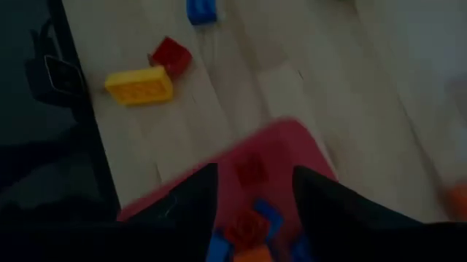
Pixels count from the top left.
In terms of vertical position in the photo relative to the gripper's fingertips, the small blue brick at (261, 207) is further down.
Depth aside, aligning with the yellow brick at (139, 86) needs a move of 115 millimeters to the left and 12 millimeters up.
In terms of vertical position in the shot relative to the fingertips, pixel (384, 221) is further down.
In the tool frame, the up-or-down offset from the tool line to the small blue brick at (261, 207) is 96 millimeters down.
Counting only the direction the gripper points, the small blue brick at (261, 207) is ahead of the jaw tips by 98 millimeters.
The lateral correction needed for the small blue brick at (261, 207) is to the right.
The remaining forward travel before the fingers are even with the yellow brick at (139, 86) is 160 millimeters.
